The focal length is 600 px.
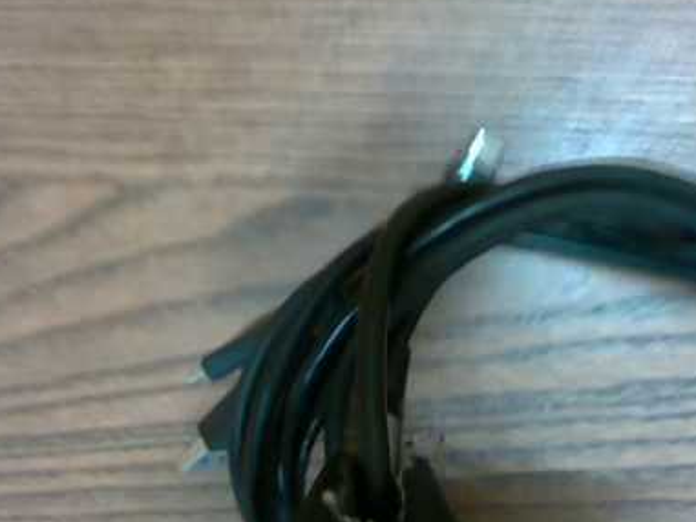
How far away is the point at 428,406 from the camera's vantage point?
0.146 meters

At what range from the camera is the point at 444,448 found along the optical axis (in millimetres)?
145

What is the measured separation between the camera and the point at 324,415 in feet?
0.462

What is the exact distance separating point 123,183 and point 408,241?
0.080 m

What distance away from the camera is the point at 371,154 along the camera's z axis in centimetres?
15.0

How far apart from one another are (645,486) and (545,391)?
0.108 ft

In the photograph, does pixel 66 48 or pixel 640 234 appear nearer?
pixel 640 234

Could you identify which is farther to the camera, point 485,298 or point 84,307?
point 84,307

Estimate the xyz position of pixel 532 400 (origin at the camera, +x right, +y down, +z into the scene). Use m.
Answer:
(0.045, 0.034, 0.142)

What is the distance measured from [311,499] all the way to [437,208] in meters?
0.078

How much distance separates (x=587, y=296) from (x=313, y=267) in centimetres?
6.8

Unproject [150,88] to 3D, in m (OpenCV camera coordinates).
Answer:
(-0.052, -0.045, 0.161)

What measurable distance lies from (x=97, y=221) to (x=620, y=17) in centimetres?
14.2

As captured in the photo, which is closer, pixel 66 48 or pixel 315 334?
pixel 315 334

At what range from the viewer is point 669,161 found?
0.446ft

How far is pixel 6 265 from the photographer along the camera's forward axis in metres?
0.168

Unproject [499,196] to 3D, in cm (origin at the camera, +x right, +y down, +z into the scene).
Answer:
(3.5, -1.5, 13.3)

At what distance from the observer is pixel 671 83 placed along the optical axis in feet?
0.446

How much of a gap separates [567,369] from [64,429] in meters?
0.134

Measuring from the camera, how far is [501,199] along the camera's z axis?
13.2cm

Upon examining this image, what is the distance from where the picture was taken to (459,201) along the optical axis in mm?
136
